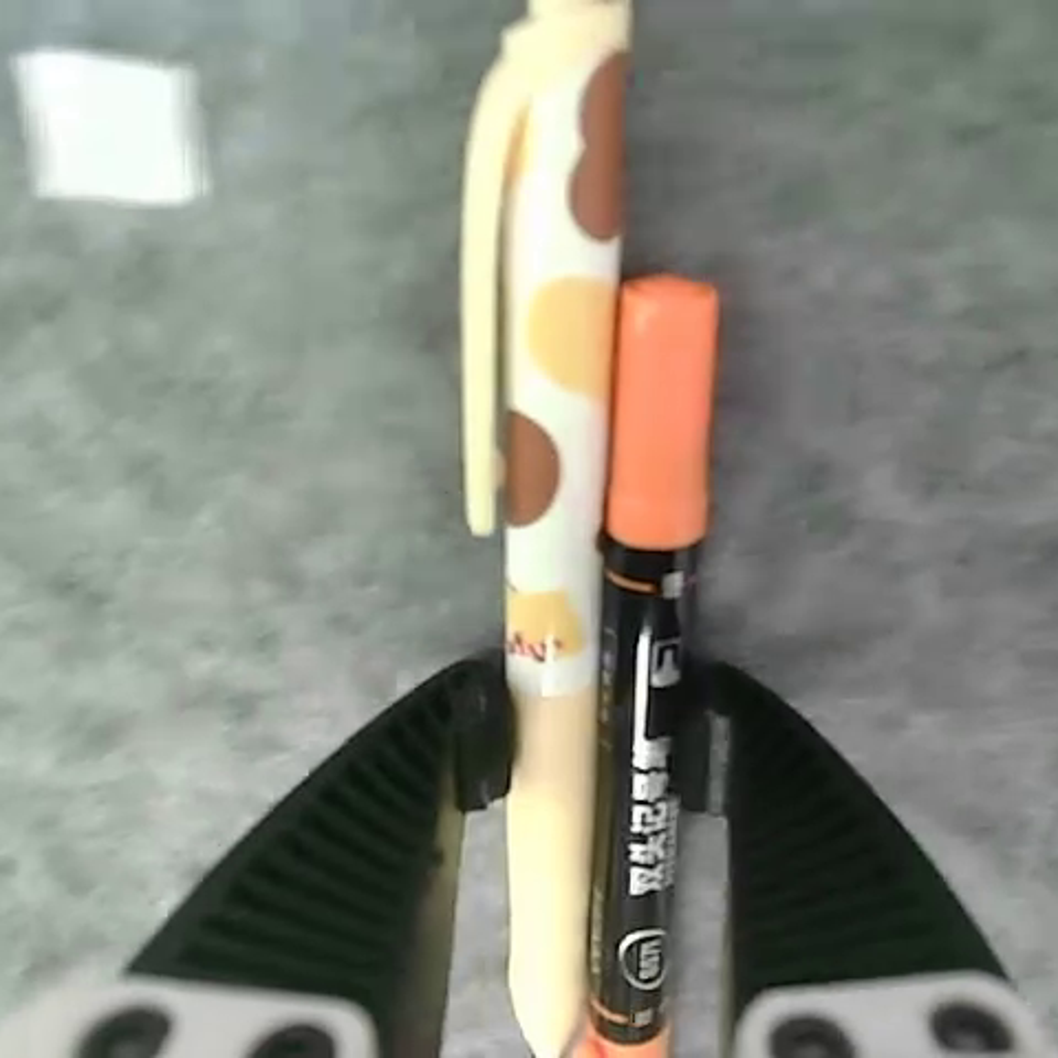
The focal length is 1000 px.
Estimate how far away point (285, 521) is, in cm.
14.9
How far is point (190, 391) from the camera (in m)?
0.141
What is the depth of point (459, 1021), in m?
0.185
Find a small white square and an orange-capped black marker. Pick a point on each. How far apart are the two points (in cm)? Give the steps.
Small white square: pixel (109, 124), depth ≈ 12.7 cm
Orange-capped black marker: pixel (653, 554), depth ≈ 11.9 cm
Gap across the image ≈ 8.7 cm
Depth gap = 12.7 - 11.9 = 0.8 cm
Total distance = √(gap across the image² + depth gap²) = √(8.7² + 0.8²) = 8.7 cm
